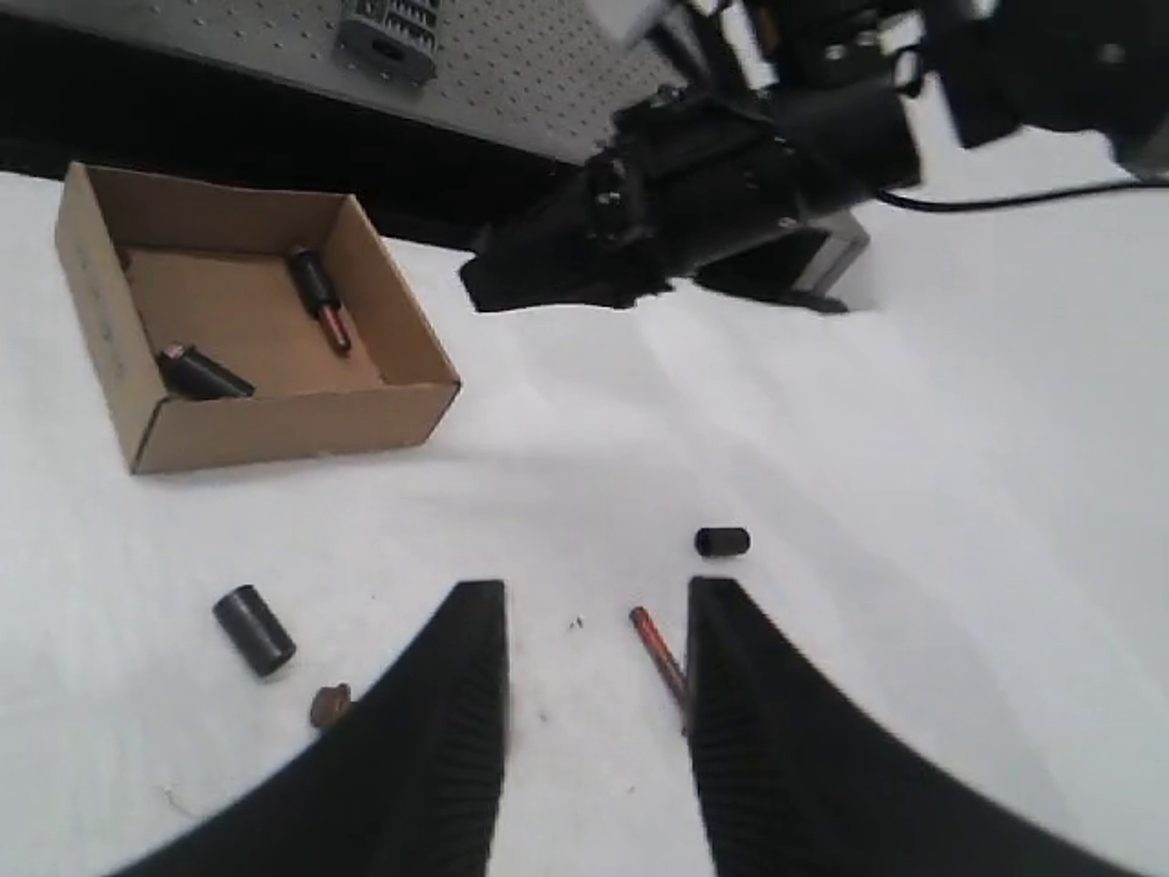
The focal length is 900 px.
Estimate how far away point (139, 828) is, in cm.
29.5
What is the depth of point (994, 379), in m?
0.869
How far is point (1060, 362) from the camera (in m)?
0.821
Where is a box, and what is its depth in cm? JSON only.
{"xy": [172, 260], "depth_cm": 47.6}
